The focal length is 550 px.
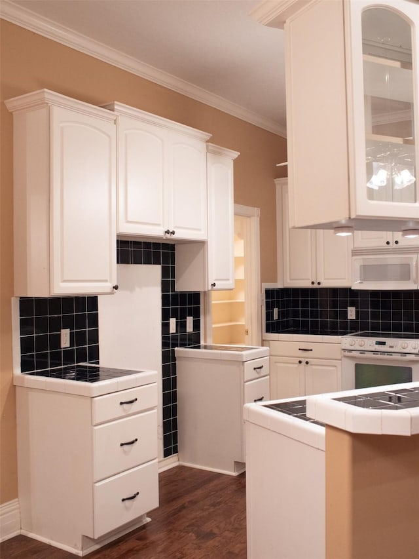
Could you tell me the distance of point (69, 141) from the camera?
3.09 m

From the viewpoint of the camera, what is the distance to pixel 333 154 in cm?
189

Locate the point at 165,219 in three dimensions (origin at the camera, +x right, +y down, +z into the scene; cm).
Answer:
(-30, -41, 381)

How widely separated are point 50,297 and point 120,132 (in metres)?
1.12

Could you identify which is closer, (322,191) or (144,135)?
(322,191)

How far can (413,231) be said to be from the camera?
6.86 feet

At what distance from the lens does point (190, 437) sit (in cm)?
429

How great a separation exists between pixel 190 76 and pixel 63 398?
2653mm

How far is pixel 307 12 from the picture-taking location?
200cm

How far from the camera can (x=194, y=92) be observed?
4539 millimetres

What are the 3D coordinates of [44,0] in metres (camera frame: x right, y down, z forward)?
(-0.93, -1.56, 3.10)

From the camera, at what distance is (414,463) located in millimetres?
1787

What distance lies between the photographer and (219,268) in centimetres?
438

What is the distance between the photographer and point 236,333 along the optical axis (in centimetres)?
616

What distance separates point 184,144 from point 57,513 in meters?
2.54

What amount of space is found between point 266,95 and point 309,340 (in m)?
2.23

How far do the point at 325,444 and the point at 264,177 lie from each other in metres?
4.04

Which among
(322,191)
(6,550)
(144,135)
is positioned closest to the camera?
(322,191)

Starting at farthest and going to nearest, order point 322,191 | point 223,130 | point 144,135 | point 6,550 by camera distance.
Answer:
point 223,130, point 144,135, point 6,550, point 322,191

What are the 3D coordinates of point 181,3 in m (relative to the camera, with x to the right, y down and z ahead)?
(-0.16, -1.59, 3.20)

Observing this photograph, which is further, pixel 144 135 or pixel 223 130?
pixel 223 130

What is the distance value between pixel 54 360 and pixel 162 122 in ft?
5.66
